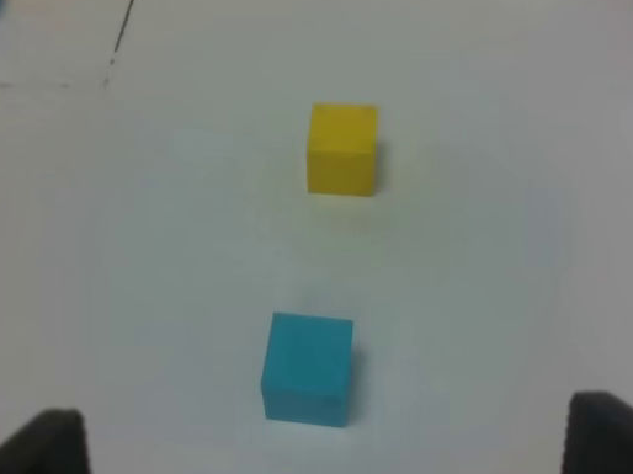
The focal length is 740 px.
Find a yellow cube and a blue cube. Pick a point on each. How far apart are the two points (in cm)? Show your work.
Yellow cube: at (342, 149), depth: about 42.9 cm
Blue cube: at (308, 368), depth: about 34.1 cm
Difference across the image: about 11.5 cm
Depth difference = 42.9 - 34.1 = 8.8 cm
Straight-line distance = sqrt(difference across the image^2 + depth difference^2) = sqrt(11.5^2 + 8.8^2) = 14.5 cm
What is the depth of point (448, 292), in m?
0.410
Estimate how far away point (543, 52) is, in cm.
53.5
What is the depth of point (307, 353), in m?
0.345
